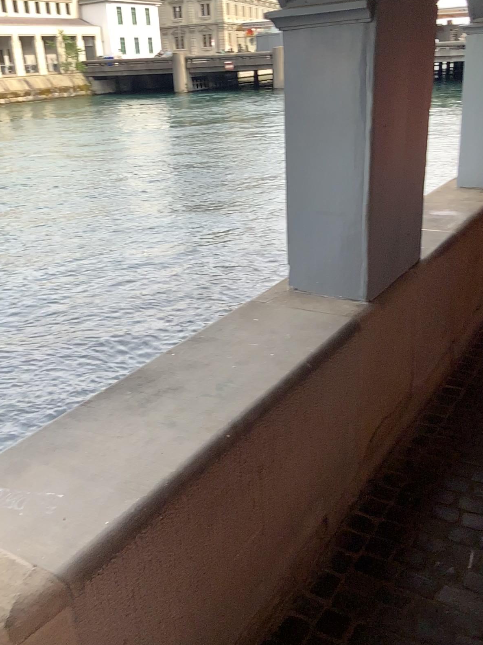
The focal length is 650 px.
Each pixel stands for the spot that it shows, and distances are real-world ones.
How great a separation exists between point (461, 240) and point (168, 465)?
6.51 ft

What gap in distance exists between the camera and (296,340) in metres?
1.96

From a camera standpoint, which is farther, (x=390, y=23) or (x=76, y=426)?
(x=390, y=23)

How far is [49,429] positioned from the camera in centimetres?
161

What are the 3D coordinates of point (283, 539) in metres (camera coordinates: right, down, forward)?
(0.12, 0.60, 1.80)

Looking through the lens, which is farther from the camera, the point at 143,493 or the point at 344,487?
the point at 344,487

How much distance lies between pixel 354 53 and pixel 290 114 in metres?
0.32

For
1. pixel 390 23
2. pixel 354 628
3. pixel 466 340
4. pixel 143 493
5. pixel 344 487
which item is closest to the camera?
pixel 143 493

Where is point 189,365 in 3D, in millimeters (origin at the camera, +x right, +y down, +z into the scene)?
(-147, 121, 1843)

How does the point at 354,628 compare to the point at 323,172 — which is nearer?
the point at 354,628

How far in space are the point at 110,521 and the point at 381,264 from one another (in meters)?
1.40

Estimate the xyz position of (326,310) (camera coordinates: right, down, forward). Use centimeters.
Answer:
(29, -4, 218)

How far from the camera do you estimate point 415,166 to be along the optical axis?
228 cm

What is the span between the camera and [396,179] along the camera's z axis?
2.21 metres

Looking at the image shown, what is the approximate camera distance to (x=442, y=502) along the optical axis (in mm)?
2317

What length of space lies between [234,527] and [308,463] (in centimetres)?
37

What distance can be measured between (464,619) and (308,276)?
1.19 meters

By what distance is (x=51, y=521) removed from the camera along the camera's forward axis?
1238mm

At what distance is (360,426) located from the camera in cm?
218

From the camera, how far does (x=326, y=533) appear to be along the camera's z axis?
2070 mm

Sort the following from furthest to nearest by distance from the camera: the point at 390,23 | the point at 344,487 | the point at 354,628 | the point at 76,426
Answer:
the point at 344,487
the point at 390,23
the point at 354,628
the point at 76,426

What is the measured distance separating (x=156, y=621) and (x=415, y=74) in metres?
1.79

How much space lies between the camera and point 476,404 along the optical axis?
116 inches
